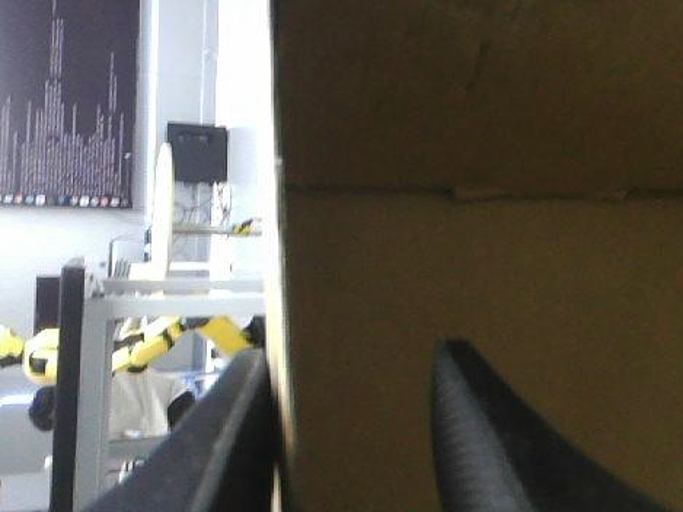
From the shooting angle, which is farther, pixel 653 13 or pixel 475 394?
pixel 653 13

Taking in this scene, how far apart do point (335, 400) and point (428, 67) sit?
3.49 inches

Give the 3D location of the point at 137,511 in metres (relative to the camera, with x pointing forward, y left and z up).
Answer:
(0.074, 0.020, -0.025)

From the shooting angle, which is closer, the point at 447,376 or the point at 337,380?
the point at 447,376

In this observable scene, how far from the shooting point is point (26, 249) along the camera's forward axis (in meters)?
3.125

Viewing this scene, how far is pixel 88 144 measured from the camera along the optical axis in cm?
324.5

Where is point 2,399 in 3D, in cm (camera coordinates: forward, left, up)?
(299.9, 137.3, -57.8)

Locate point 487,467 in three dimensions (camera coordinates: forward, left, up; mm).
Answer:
(85, -17, -24)

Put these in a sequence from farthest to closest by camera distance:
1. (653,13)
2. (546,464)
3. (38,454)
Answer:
1. (38,454)
2. (653,13)
3. (546,464)

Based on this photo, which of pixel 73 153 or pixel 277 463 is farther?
pixel 73 153

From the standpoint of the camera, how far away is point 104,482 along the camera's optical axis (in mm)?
1224

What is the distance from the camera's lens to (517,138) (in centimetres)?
19.7

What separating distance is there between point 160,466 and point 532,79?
0.132 meters

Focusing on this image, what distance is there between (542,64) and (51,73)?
3.453 m

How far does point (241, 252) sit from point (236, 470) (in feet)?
9.669

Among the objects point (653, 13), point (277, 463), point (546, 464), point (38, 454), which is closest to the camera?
point (546, 464)

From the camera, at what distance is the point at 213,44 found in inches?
139.92

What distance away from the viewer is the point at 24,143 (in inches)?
124.46

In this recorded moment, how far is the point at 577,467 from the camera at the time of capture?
0.265ft

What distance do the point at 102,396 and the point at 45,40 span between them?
2538mm

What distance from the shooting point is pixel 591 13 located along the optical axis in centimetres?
15.7

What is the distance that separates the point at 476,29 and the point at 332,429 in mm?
105

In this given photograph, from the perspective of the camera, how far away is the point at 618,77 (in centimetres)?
17.8
